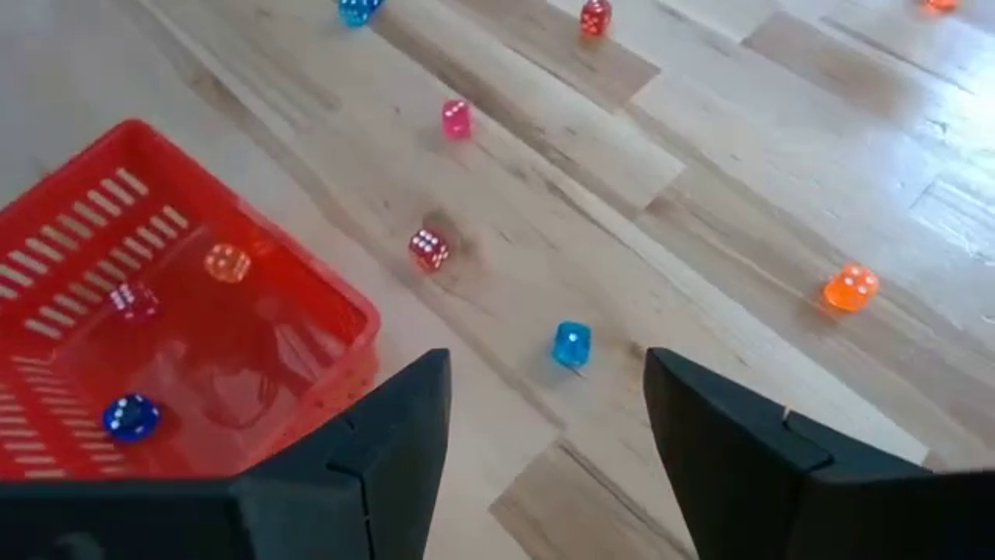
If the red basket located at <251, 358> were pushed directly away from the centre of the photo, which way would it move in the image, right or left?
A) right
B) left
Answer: B
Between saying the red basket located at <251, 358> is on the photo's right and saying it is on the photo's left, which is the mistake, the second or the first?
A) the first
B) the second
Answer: A
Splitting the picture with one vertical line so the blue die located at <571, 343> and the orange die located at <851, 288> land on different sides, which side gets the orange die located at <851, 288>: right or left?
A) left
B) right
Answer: B
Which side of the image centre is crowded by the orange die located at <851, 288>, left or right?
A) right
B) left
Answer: A
